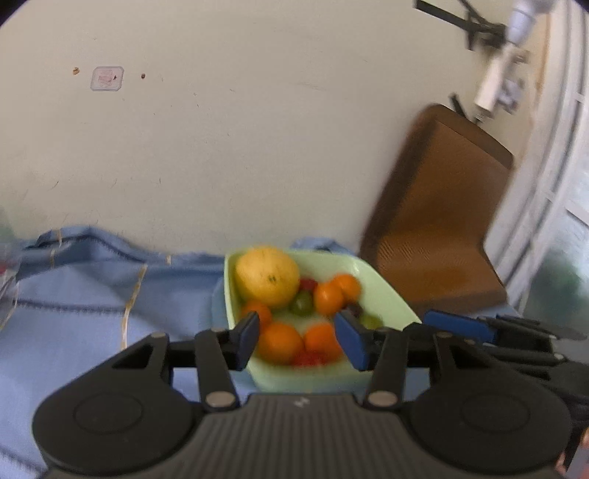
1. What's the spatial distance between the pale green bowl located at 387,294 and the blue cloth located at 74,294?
roughly 328 millimeters
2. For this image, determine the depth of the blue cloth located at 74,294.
roughly 198 millimeters
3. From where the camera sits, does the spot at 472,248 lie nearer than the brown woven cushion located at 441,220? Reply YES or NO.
NO
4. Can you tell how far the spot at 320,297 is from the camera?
roughly 286 millimeters
